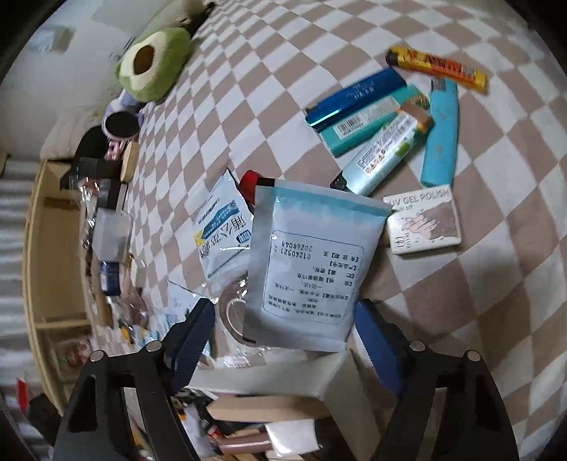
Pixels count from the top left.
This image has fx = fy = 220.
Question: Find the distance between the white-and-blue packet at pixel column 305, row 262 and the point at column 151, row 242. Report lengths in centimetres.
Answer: Around 28.1cm.

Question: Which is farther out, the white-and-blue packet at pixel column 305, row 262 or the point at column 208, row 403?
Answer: The more distant is the point at column 208, row 403.

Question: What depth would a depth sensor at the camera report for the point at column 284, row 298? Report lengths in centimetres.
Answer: Roughly 11.8cm.

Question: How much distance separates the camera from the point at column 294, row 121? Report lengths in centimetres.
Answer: The camera is 15.7cm from the point at column 294, row 121.

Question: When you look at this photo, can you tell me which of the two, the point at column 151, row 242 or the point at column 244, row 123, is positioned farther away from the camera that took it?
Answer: The farther one is the point at column 151, row 242.

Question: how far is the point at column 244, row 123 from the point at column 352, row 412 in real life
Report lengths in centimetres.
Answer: Estimated: 24.5cm.

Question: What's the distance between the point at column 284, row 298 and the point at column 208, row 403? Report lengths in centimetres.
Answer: About 14.7cm, straight-line.

